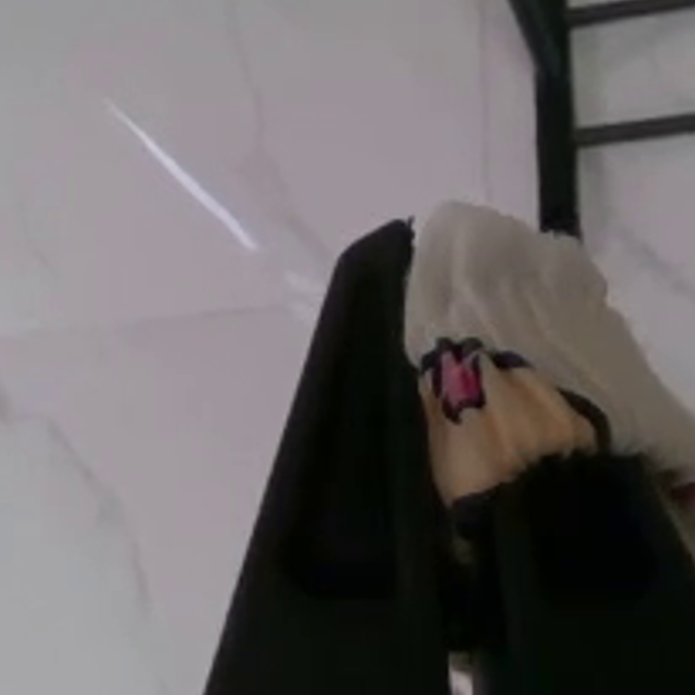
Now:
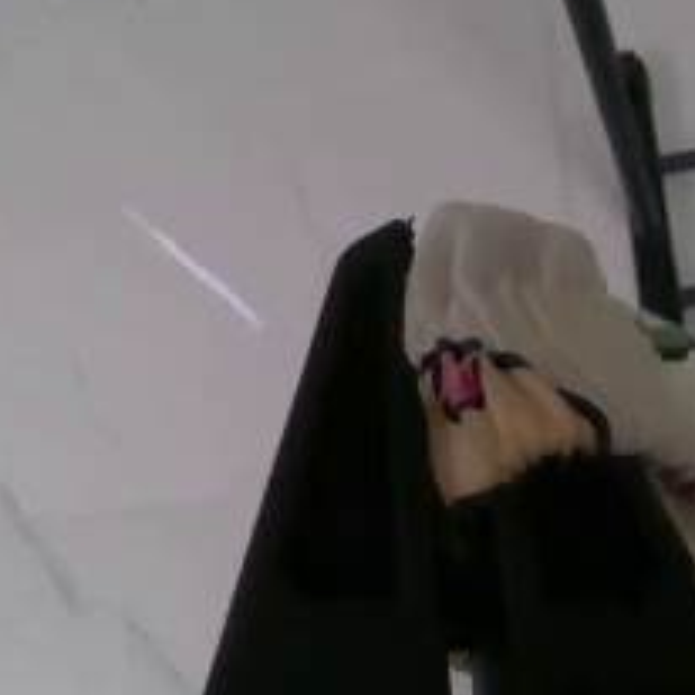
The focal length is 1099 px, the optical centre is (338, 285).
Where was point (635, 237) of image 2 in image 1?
[537, 87]
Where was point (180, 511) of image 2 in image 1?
[107, 333]
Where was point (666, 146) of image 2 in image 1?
[575, 0]
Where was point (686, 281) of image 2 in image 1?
[582, 123]
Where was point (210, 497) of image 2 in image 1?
[135, 320]
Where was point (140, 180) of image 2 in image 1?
[92, 35]
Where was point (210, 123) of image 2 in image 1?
out of view
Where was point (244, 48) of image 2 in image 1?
out of view
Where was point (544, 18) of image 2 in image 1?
out of view
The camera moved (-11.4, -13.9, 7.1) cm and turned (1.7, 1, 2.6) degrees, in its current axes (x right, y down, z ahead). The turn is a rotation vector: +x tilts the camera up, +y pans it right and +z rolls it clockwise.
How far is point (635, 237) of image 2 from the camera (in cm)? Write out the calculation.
Same point in image 1: (537, 87)
Lens distortion: small
Without the rotation = (537, 87) rotated by (-1.7, -1, -2.6) degrees = (508, 113)
Shift in x = 508 - 635 = -127 px
Pixels from centre = 508 - 338 = 170 px
Depth = (focal length × move right - pixels from centre × move ahead) / shift = (1099 × (-11.4) - 170 × 7.1) / (-127) = (-12528.6 - 1207) / (-127) = -13735.6 / (-127) = 108.2 cm
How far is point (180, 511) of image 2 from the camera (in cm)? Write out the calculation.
Same point in image 1: (107, 333)
Lens distortion: small
Without the rotation = (107, 333) rotated by (-1.7, -1, -2.6) degrees = (90, 377)
Shift in y = 377 - 511 = -134 px
Pixels from centre = 377 - 285 = 92 px
Depth = (focal length × move down - pixels from centre × move ahead) / shift = (1099 × (-13.9) - 92 × 7.1) / (-134) = (-15276.1 - 653.2) / (-134) = -15929.3 / (-134) = 118.9 cm
